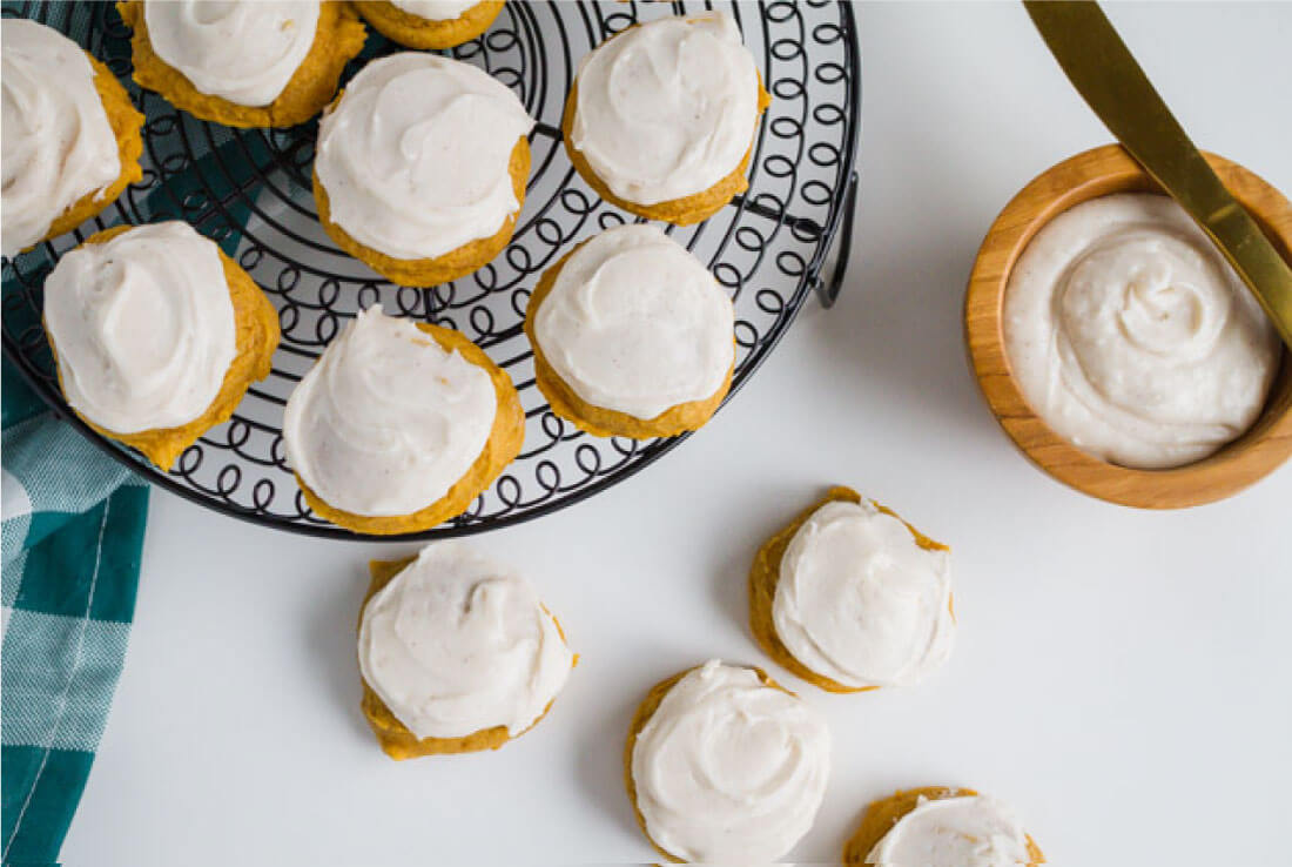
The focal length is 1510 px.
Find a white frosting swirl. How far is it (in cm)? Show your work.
Location: (1136, 334)
Endpoints: (1043, 228), (1229, 439)
Size in the image = sqrt((1229 - 1043)^2 + (439 - 228)^2) = 281 px
Actual size ≈ 8.3 cm
Distance = focal length * actual size / size in the image = 1510 * 8.3 / 281 = 44.6 cm
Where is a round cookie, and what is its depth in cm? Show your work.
Location: (243, 331)
Endpoints: (73, 250), (241, 401)
Size in the image = sqrt((241 - 73)^2 + (401 - 250)^2) = 226 px
Actual size ≈ 6.3 cm
Distance = focal length * actual size / size in the image = 1510 * 6.3 / 226 = 42.1 cm
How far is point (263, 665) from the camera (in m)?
0.493
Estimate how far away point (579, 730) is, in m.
0.493
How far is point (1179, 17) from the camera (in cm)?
50.8
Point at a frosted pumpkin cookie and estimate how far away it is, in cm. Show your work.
Location: (155, 336)
Endpoints: (86, 241), (220, 422)
Size in the image = sqrt((220 - 86)^2 + (422 - 241)^2) = 225 px
Actual size ≈ 6.1 cm
Distance = focal length * actual size / size in the image = 1510 * 6.1 / 225 = 40.9 cm
